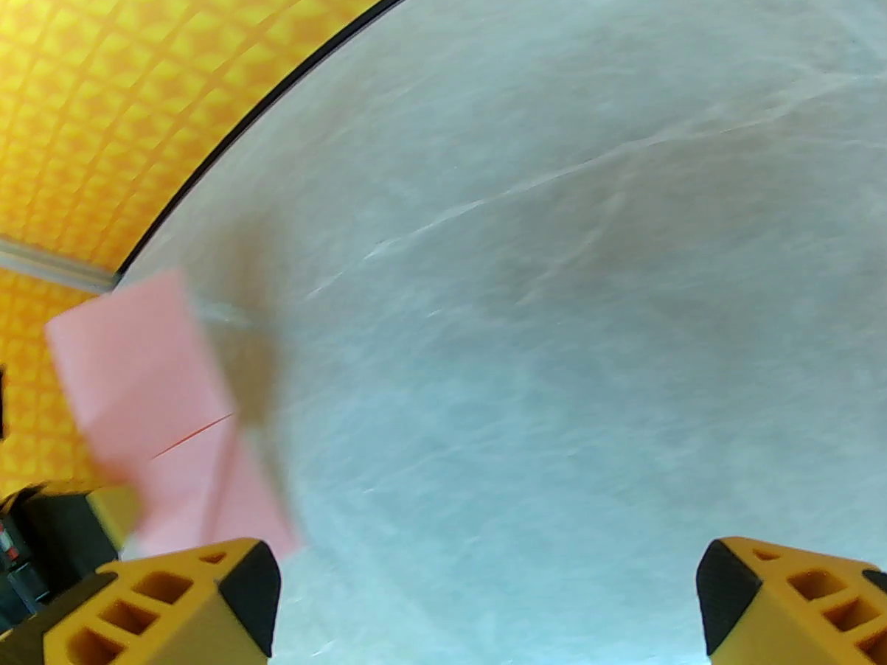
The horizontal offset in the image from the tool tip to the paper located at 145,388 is 7.8 inches to the left.
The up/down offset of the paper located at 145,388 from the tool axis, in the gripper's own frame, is 2.3 inches down.
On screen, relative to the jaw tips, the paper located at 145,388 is higher.
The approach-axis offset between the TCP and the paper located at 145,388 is 5.2 inches.
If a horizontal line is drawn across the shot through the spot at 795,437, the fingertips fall below it.
